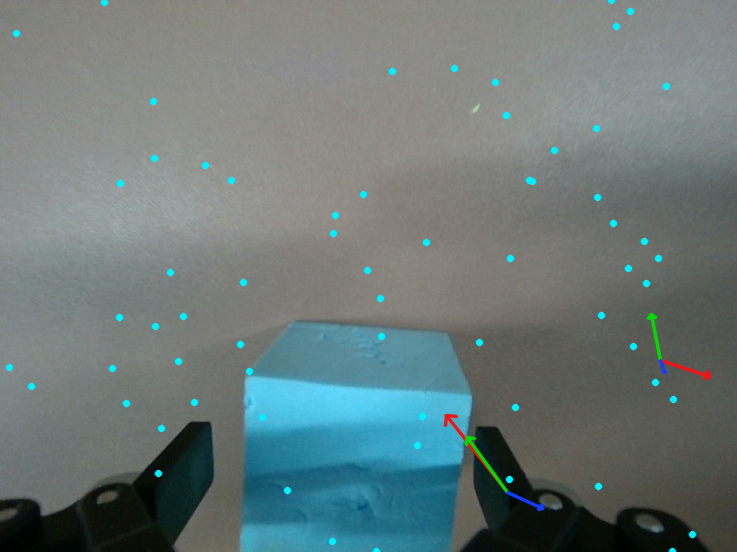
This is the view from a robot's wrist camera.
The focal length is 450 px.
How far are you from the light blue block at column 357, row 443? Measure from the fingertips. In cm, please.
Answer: My estimate: 4.6 cm.
